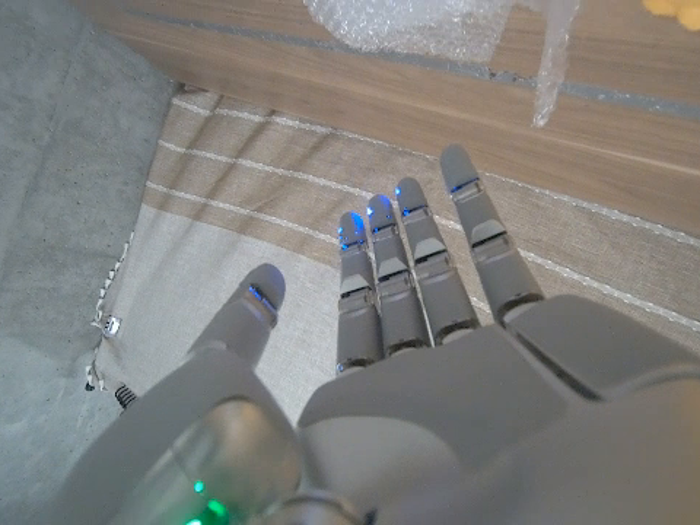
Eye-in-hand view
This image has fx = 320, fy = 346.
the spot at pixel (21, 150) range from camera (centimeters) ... 74
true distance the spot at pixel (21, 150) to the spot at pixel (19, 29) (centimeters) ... 21
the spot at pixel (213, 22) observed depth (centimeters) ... 52
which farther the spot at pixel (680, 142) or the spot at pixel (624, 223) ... spot at pixel (624, 223)
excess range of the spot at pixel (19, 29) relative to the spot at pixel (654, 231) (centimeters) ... 19
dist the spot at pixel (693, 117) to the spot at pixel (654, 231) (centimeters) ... 29
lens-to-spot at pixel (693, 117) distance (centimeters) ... 27
